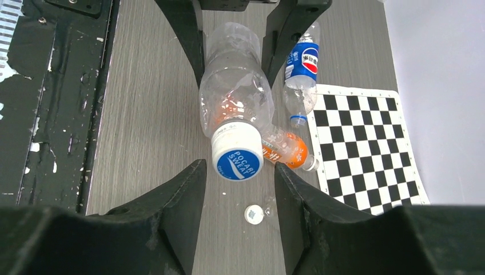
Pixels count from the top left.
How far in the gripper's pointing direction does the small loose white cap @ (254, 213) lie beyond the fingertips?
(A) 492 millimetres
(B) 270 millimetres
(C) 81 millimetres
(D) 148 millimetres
(C)
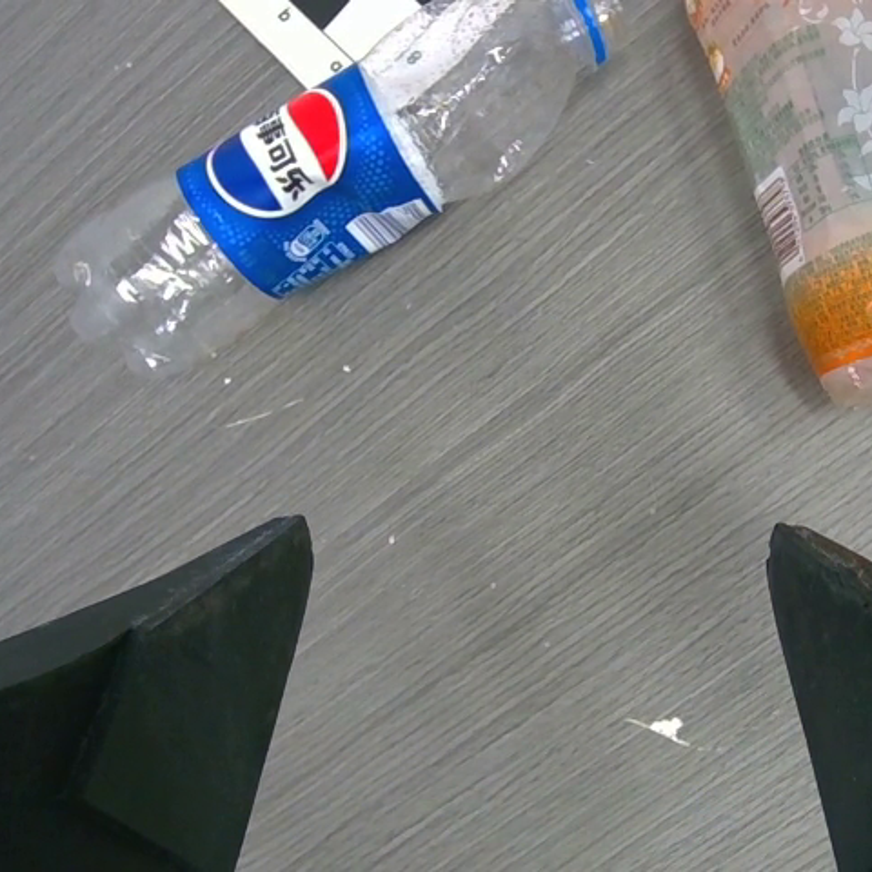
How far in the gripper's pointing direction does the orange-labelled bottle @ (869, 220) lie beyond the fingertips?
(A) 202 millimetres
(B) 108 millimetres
(B)
